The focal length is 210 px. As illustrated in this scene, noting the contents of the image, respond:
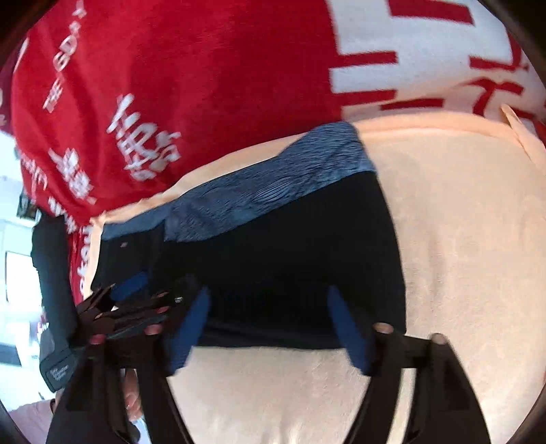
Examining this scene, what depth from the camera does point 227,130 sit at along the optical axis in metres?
0.22

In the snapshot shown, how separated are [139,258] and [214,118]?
25.7 centimetres

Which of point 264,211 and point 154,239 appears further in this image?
point 154,239

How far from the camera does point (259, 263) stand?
181 millimetres

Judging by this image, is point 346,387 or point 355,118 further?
point 355,118

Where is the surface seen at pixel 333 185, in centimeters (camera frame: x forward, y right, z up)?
(15.9, 5.2, 3.7)

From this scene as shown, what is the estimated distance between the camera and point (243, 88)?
16.0cm

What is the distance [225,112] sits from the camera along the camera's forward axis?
0.624 ft

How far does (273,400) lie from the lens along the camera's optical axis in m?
0.15

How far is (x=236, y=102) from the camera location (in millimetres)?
176

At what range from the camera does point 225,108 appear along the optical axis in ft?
0.60

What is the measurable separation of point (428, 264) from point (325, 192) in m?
0.10

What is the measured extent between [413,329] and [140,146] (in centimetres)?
36.8

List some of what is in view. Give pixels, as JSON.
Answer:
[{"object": "cream towel", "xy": [461, 239]}]

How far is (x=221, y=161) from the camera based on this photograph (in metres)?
0.26

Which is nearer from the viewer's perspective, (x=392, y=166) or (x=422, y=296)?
(x=422, y=296)

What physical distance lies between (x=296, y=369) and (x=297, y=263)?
90 mm

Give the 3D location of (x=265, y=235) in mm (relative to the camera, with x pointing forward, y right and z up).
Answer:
(182, -2, -2)
